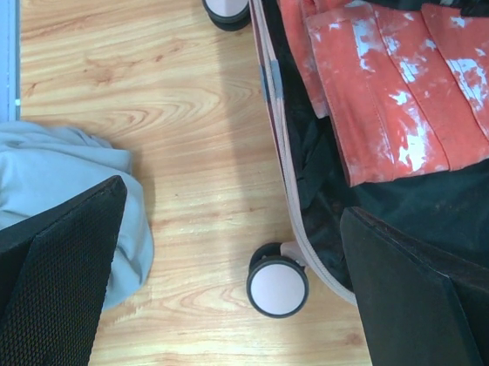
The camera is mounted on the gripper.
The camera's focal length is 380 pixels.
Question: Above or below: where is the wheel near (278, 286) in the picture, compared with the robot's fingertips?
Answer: Below

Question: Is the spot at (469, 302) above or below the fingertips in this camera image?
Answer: Below

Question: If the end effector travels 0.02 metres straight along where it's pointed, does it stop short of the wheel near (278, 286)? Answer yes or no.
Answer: Yes

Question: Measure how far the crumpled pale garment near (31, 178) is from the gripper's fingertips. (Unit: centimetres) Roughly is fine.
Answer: ~27 centimetres

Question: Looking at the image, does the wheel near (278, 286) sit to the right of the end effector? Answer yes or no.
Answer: Yes

